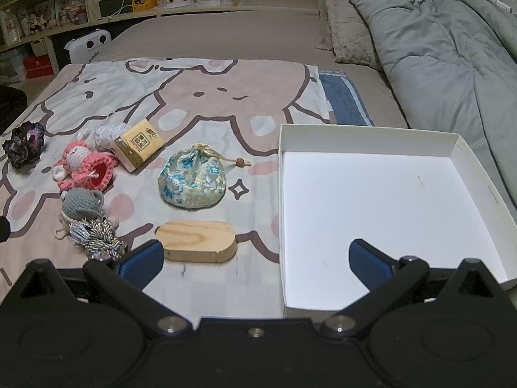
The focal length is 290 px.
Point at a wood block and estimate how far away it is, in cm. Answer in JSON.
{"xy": [197, 241], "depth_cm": 30.2}
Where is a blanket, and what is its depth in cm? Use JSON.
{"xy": [191, 84], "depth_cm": 59.3}
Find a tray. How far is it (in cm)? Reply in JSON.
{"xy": [484, 181], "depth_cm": 33.0}
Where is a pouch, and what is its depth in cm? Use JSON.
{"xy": [193, 181], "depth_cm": 36.5}
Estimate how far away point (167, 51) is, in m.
0.762
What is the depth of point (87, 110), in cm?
52.2
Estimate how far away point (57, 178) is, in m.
0.374
